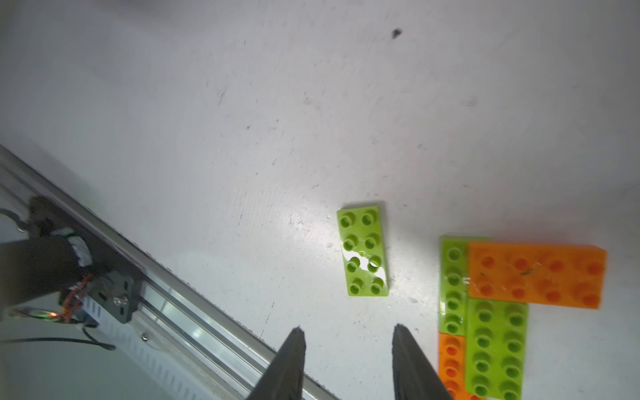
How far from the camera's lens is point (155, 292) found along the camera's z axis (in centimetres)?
24.5

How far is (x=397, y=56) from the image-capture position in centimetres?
14.4

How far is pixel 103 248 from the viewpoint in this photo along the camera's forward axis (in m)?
0.252

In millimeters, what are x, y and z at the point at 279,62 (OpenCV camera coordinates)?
(-32, -98, 167)

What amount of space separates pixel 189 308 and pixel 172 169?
13.4 centimetres

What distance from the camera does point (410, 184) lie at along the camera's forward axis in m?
0.153

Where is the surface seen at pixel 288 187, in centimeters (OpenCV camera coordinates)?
(-2.7, -1.2, 18.1)

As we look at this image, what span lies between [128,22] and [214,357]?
1.021 feet

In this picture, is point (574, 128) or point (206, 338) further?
point (206, 338)

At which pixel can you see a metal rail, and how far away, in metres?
(166, 311), 0.244 metres

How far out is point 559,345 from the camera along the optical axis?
0.463 ft

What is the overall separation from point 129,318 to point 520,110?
1.298ft

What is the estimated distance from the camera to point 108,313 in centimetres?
27.5

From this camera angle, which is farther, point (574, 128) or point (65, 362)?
point (65, 362)

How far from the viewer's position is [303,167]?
174mm

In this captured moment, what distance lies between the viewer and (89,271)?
26.0cm

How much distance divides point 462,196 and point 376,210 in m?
0.054

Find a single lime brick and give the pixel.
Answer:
(363, 251)
